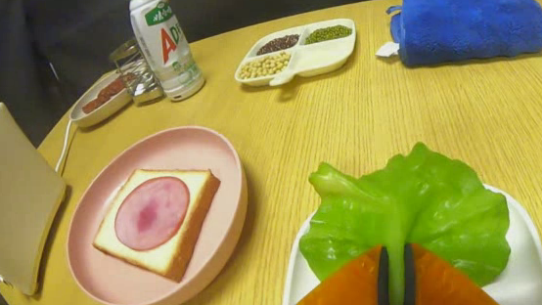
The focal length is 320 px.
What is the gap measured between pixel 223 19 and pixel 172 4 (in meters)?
0.157

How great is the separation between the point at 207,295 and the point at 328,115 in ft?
0.706

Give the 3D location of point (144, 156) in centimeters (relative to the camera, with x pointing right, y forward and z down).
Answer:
(-14.6, 34.3, 0.9)

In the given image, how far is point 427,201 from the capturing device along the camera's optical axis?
0.149m

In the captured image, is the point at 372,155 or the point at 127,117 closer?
the point at 372,155

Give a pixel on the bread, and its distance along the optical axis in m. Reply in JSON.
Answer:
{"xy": [158, 236], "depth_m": 0.233}

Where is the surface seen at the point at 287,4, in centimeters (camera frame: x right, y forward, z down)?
(1.2, 68.1, -38.9)

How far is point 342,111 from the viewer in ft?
0.993

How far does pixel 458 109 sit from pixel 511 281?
7.06 inches

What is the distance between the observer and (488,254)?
124 millimetres

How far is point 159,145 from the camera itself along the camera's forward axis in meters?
0.341

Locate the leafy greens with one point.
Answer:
(410, 210)

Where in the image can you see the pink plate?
(225, 227)

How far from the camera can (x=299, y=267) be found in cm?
18.3

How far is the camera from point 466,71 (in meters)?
0.274

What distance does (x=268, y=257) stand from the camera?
212mm

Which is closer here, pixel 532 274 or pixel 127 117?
pixel 532 274

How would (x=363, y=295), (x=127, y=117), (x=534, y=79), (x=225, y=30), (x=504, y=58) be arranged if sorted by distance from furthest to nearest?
(x=225, y=30), (x=127, y=117), (x=504, y=58), (x=534, y=79), (x=363, y=295)

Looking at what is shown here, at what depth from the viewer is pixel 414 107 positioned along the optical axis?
266 millimetres

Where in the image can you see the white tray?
[531, 281]

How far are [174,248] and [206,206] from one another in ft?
0.170
